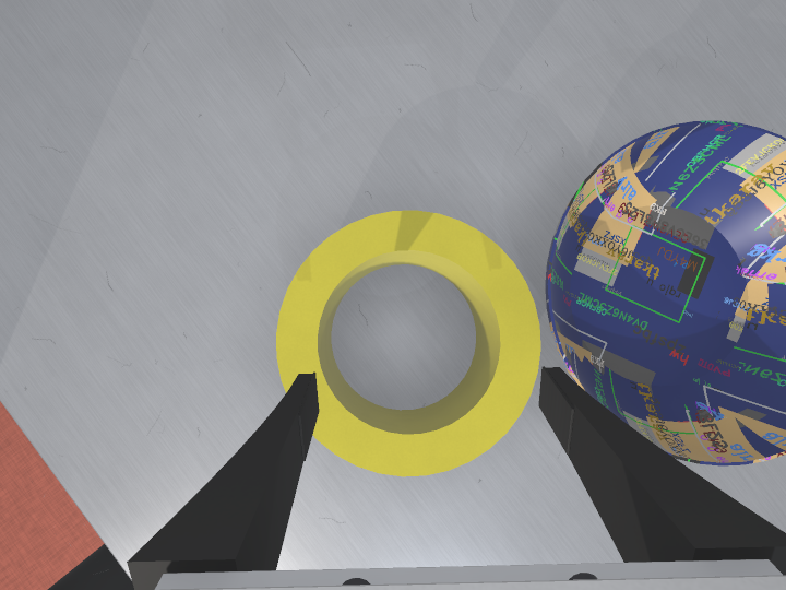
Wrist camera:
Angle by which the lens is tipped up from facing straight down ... 3°
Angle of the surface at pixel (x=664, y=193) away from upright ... 43°
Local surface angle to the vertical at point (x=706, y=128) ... 15°
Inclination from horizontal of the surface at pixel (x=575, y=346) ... 49°
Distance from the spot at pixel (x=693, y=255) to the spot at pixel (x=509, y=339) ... 5.0 inches
